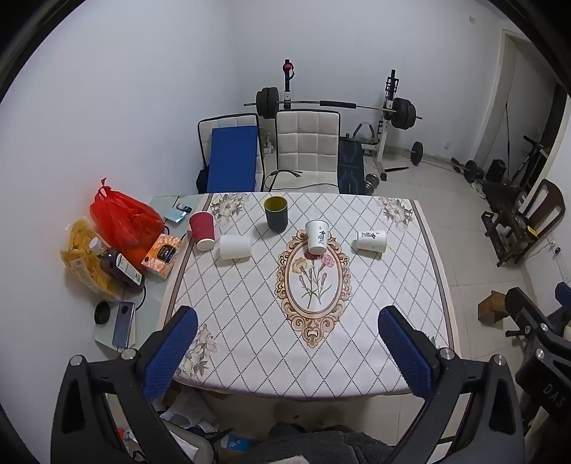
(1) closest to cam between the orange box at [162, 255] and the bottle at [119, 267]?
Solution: Going with the bottle.
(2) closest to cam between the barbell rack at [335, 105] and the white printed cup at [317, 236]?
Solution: Going with the white printed cup.
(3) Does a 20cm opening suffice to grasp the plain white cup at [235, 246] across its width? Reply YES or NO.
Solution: YES.
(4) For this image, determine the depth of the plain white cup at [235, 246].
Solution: I'd estimate 61cm.
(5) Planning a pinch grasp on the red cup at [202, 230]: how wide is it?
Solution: Close to 8cm.
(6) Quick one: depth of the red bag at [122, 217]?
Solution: Around 56cm.
